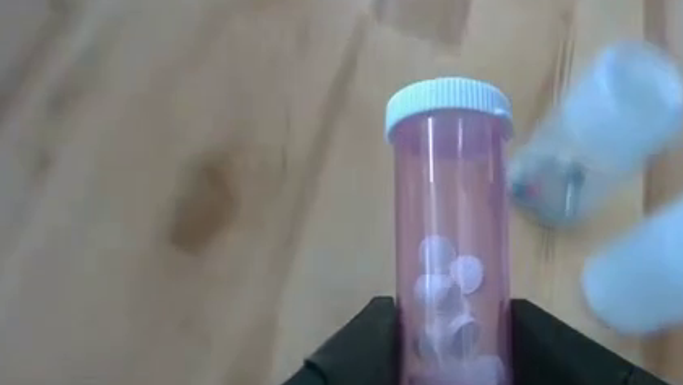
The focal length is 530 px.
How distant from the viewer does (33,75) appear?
0.611 feet

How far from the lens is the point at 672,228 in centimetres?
13.4

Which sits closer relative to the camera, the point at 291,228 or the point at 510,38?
the point at 291,228

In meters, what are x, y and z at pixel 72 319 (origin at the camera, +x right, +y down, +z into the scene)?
(-0.073, 0.035, 0.153)

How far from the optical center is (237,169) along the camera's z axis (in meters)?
0.180

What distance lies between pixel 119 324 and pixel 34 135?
67mm

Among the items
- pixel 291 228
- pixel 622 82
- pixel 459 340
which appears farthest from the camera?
pixel 291 228

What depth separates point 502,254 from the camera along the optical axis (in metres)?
0.096

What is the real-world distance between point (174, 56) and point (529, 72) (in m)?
0.141

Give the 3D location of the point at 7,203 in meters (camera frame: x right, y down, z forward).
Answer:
(-0.096, 0.004, 0.165)

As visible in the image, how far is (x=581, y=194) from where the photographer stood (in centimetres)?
16.4

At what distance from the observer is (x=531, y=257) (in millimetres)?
180

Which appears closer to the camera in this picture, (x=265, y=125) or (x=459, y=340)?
(x=459, y=340)

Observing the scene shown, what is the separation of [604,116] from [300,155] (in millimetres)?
99

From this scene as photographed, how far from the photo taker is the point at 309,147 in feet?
0.618

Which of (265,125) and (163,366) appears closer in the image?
(163,366)

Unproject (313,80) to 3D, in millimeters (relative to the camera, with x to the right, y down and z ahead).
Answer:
(-9, -41, 202)

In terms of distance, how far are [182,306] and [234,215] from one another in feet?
0.106

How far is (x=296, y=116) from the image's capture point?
0.194 m

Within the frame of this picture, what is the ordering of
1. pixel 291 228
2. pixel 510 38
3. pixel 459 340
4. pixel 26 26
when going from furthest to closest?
pixel 510 38
pixel 26 26
pixel 291 228
pixel 459 340

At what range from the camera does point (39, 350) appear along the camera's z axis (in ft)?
0.485

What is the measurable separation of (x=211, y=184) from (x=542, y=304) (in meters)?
0.118

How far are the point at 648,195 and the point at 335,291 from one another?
0.444 ft
